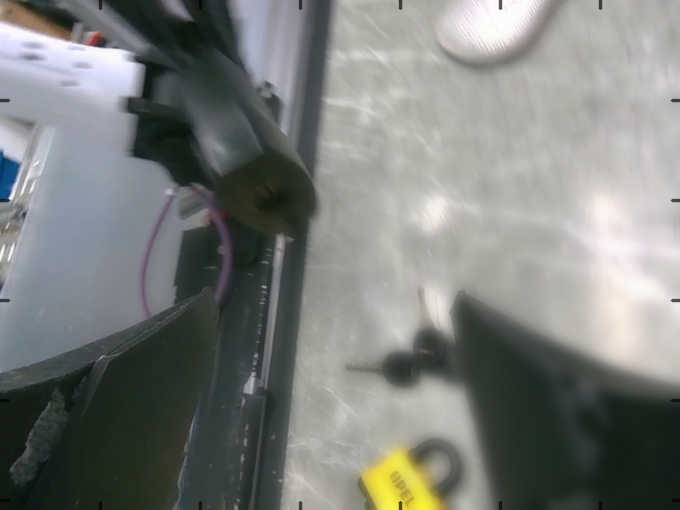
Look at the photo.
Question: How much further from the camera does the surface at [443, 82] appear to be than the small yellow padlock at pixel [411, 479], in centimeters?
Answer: About 11.6 centimetres.

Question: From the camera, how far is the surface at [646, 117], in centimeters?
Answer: About 29.5 centimetres.

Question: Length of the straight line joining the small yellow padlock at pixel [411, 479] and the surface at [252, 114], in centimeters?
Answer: About 24.4 centimetres.

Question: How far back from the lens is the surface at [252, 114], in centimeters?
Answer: About 13.4 centimetres.

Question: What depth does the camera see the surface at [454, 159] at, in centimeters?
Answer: About 35.5 centimetres.

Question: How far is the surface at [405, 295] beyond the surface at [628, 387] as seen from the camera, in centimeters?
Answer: About 27.0 centimetres.

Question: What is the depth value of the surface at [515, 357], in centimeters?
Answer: About 9.3 centimetres.

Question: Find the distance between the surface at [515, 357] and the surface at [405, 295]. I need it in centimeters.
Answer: About 24.5 centimetres.

